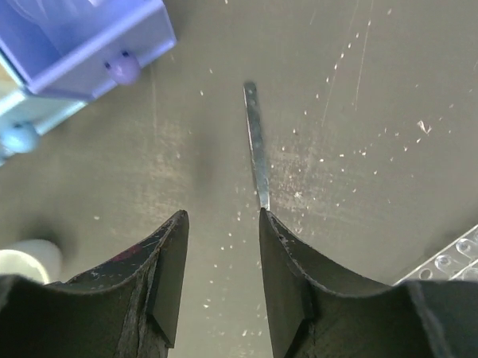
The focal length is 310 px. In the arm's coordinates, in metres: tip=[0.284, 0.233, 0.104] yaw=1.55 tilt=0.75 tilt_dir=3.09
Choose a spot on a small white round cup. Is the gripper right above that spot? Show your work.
Small white round cup: at (33, 258)
Going straight down, the gripper lands at: (221, 186)
Gap right in the picture ~ -0.122 m
Gap up in the picture ~ -0.043 m
Picture right, in the arm's axes = (cos(yaw), sin(yaw)) = (cos(1.55), sin(1.55)) = (0.021, 1.000)
Picture up, in the arm's axes = (-sin(yaw), cos(yaw)) = (-1.000, 0.021)
Move = gap right * picture right + gap up * picture up = -0.122 * (0.021, 1.000) + (-0.043) * (-1.000, 0.021) = (0.040, -0.123) m
Goal = tip + move = (0.284, 0.233) + (0.040, -0.123) = (0.324, 0.110) m
Length of the move = sqrt(0.040**2 + (-0.123)**2) = 0.129 m
Lined up (within 0.02 m)? 0.129 >= 0.02, so no
